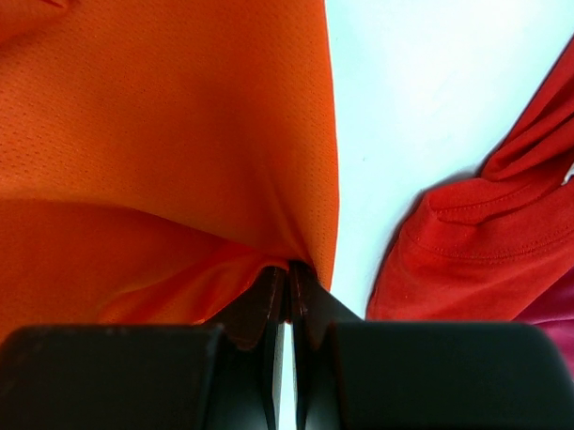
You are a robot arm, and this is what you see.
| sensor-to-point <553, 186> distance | 20 centimeters |
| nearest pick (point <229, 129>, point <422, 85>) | point <229, 129> |
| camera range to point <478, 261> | 20 centimeters |
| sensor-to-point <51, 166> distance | 10 centimeters |
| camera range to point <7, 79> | 9 centimeters |
